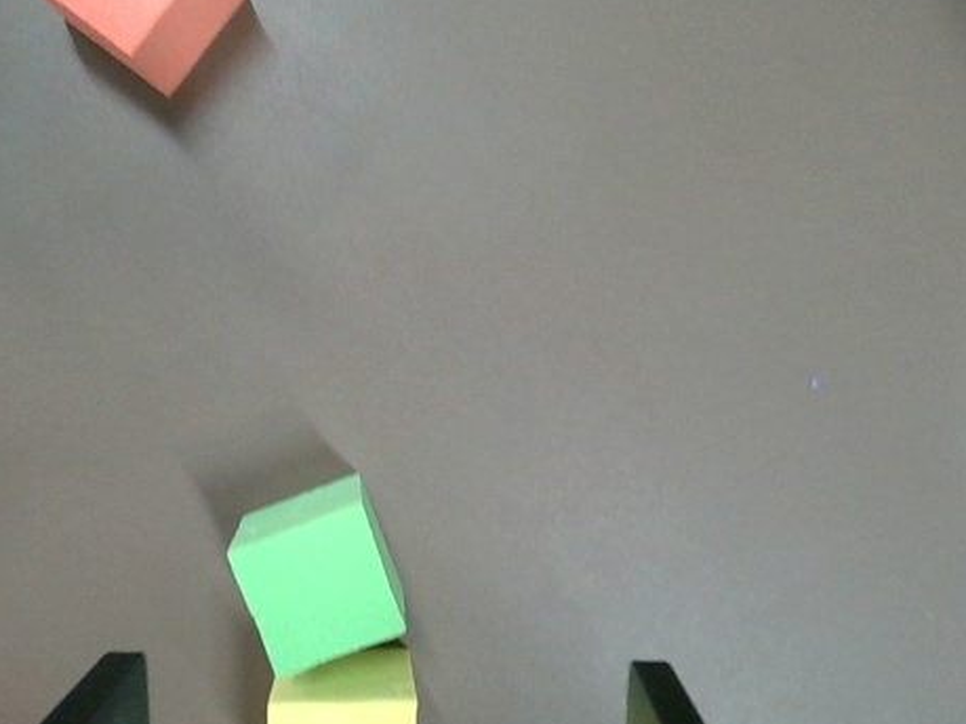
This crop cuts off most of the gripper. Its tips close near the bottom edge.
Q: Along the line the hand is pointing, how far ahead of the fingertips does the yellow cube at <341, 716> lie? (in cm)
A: 17.3
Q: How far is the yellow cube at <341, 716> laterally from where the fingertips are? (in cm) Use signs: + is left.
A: 3.2
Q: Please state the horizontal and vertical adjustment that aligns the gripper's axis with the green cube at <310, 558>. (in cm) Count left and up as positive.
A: [4.4, -2.2]
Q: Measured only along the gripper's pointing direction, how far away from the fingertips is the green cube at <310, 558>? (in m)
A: 0.175
